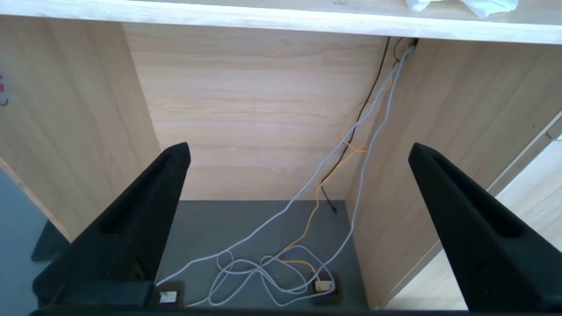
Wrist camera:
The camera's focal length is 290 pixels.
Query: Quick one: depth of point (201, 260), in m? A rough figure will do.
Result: About 1.06 m.
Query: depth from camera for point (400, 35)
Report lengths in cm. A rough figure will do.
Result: About 27 cm.
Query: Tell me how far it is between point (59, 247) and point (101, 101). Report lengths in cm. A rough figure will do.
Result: About 70 cm.
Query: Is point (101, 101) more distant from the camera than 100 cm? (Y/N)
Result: N.
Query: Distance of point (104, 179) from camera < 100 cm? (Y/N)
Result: Y.
